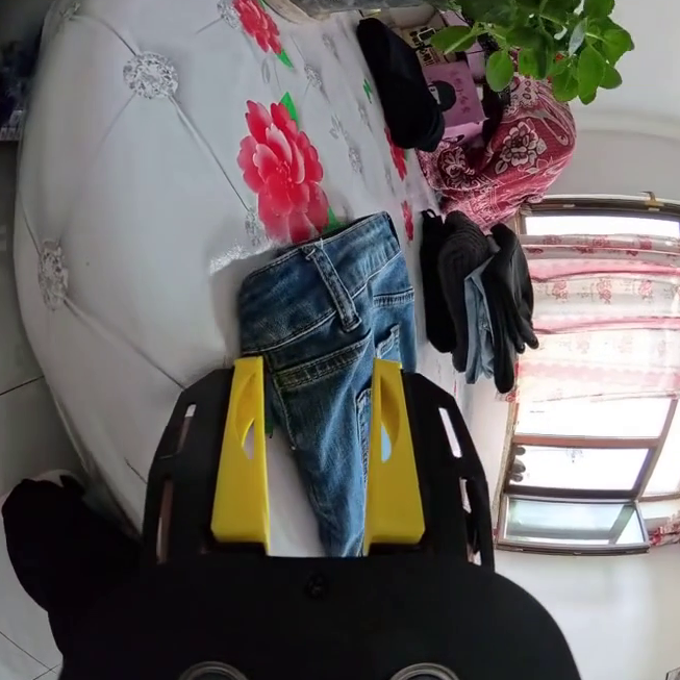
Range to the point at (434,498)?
6.7 cm
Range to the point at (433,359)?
80.6 cm
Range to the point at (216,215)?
15.0 cm
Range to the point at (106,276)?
10.4 cm
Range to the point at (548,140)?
63.0 cm
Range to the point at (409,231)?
56.4 cm
